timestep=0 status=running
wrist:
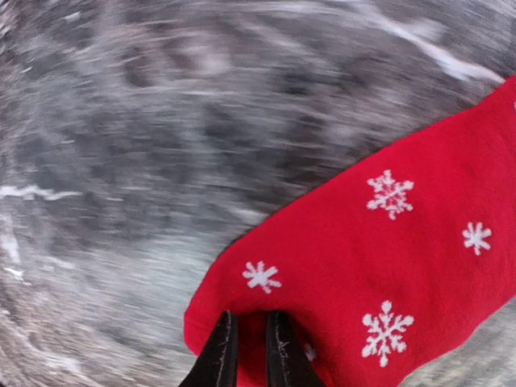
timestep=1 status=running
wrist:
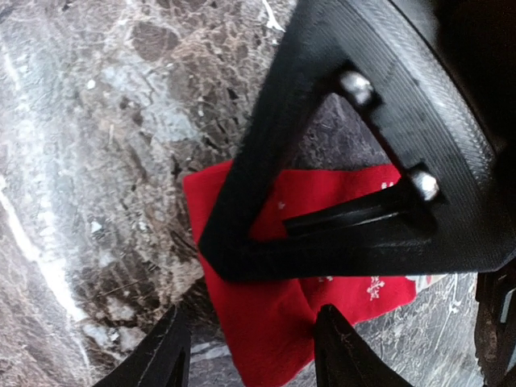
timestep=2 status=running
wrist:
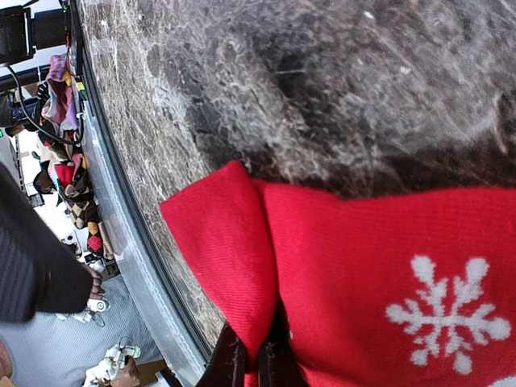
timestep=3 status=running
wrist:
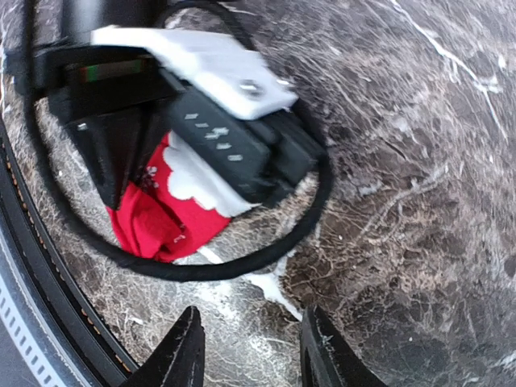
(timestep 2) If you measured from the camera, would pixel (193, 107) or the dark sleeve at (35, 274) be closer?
The dark sleeve at (35, 274)
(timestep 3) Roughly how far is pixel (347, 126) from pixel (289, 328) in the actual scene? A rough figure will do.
13 centimetres
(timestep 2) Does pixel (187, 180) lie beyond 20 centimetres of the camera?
No
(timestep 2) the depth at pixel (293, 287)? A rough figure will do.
6 centimetres
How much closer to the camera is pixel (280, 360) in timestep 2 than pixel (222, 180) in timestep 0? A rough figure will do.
2 centimetres
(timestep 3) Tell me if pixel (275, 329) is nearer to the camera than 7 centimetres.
No
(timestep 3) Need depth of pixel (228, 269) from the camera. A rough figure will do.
9 centimetres
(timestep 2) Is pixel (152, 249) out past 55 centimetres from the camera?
No
